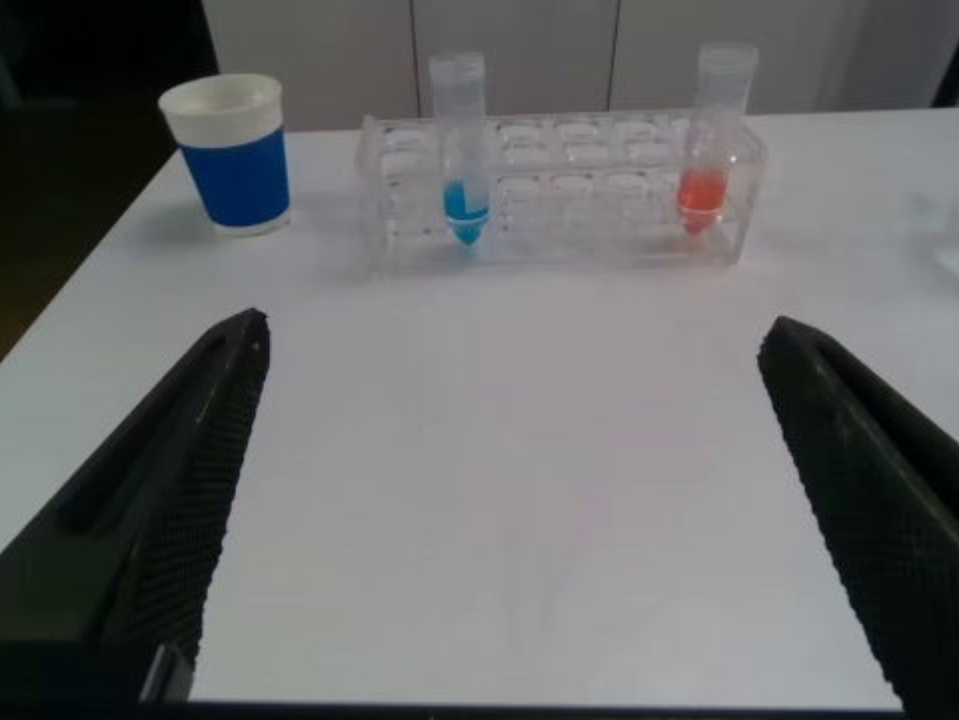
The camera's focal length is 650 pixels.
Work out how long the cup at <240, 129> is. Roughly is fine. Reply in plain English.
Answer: About 11 centimetres.
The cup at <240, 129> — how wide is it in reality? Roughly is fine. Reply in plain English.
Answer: 6 centimetres wide.
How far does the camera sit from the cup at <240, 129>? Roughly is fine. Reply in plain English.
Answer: 41 centimetres, roughly.
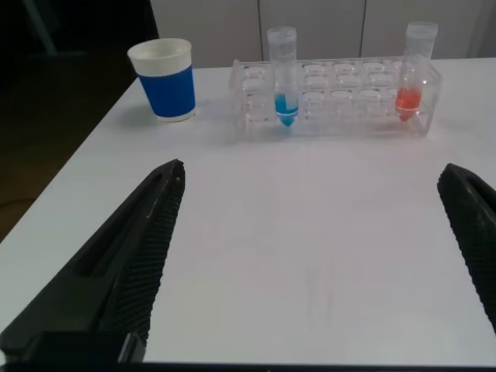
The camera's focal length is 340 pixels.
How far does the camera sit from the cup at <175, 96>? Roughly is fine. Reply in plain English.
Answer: 44 centimetres, roughly.
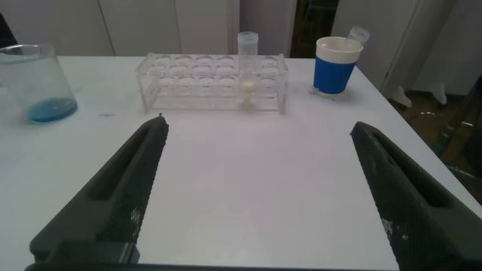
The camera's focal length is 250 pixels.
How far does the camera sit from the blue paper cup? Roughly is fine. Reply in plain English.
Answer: 41 centimetres, roughly.
